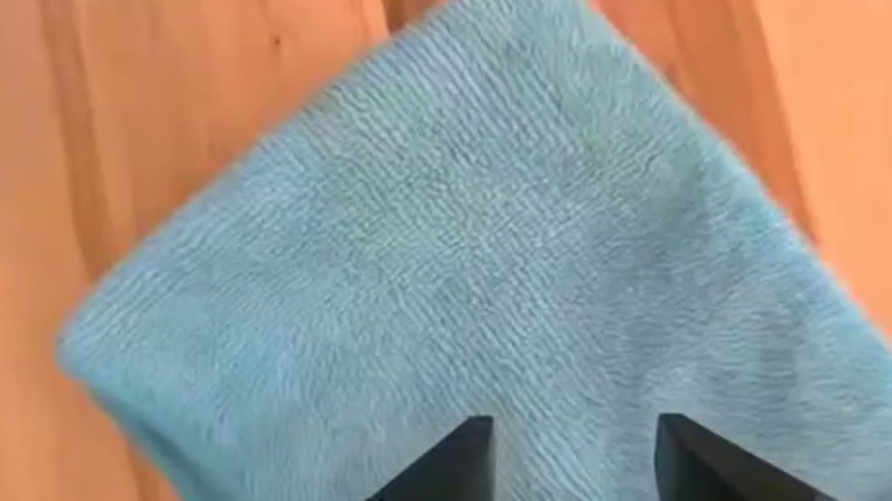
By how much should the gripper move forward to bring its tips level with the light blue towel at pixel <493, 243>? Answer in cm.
Around 4.5 cm.
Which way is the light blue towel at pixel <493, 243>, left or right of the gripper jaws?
Left.
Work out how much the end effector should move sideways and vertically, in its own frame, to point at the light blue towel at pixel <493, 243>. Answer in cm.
Left by 1.7 cm, up by 2.4 cm.
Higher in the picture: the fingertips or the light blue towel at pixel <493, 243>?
The light blue towel at pixel <493, 243>.
